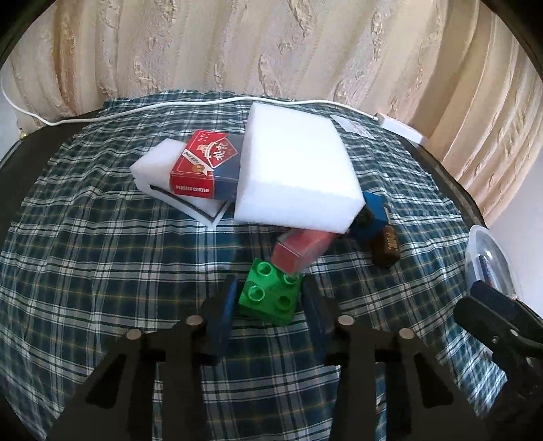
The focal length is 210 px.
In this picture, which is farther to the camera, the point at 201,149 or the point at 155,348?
the point at 201,149

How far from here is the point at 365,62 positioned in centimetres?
30.2

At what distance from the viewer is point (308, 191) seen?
3.53 inches

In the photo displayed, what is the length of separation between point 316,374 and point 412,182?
0.310 metres

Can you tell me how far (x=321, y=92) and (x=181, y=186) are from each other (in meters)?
0.411

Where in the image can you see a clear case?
(299, 249)

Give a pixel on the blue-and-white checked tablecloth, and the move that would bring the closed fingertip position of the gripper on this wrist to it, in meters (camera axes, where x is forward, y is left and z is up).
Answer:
[101,265], offset (-0.018, 0.118, 0.007)

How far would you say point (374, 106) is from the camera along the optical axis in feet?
1.347

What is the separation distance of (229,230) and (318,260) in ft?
0.231

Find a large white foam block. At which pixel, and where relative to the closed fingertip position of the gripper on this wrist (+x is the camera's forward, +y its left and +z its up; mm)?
[297,176], offset (-42, -13, 56)

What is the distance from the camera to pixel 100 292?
100mm

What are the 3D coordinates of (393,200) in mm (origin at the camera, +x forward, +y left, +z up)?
(222, -155, 32)

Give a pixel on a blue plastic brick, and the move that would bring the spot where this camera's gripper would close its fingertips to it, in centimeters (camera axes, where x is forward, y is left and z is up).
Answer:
[374, 216], offset (1.8, -8.4, 4.3)

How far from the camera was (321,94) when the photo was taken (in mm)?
381

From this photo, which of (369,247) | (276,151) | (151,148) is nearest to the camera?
(276,151)

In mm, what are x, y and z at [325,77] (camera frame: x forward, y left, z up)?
(344, -123, 314)

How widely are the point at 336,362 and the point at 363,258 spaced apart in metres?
0.110

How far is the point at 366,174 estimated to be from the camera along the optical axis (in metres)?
0.238

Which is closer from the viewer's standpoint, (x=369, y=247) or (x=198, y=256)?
(x=198, y=256)

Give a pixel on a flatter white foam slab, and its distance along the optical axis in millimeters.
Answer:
(153,169), 138 millimeters

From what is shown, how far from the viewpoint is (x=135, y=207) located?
0.149 meters

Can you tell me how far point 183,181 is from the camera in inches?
4.51
